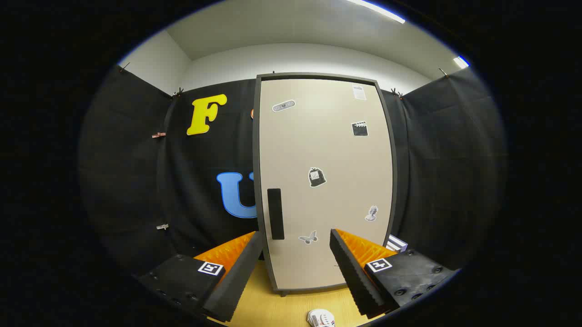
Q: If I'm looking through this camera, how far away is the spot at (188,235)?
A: That's 72.5 centimeters.
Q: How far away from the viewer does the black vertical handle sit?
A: Roughly 33.3 centimeters.
